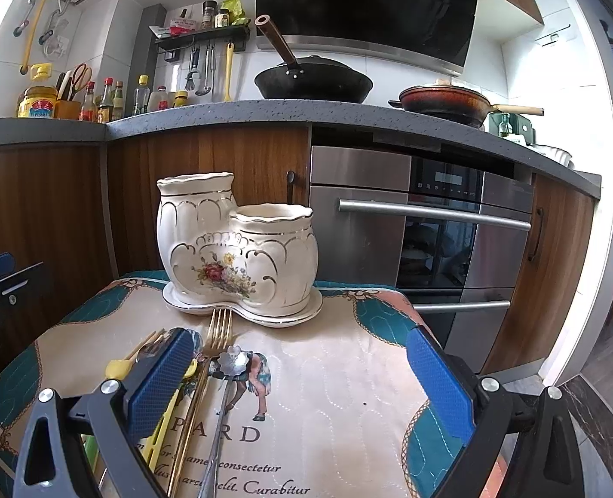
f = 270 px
Find the depth of the white ceramic utensil holder at (236, 251).
A. 23.0cm
B. 10.7cm
C. 4.9cm
A

Please verify whether the lens is less than 33cm from the flower-shaped silver spoon at (231, 362).
A. Yes
B. No
A

Say whether the spot at (143, 259) sits closer to the lens than the quilted mat at (334, 406) does.
A. No
B. Yes
A

What's the camera depth reading for the steel oven at (437, 233)?
A. 112.3cm
B. 52.3cm
B

Where along the depth axis is the gold fork at (216, 328), counting from the camera?
A. 67.4cm
B. 40.9cm
C. 24.9cm
D. 15.1cm
C

